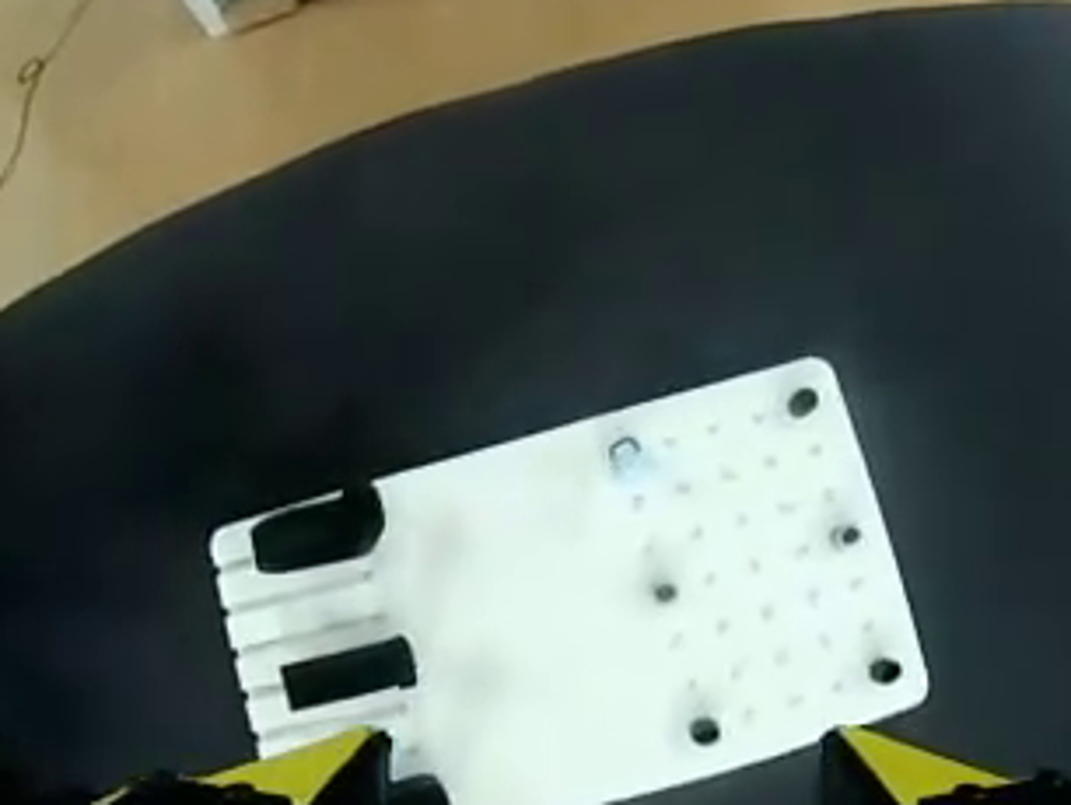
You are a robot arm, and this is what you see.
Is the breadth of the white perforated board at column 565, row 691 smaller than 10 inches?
yes
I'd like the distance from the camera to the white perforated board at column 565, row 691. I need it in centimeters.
29.8 centimeters.
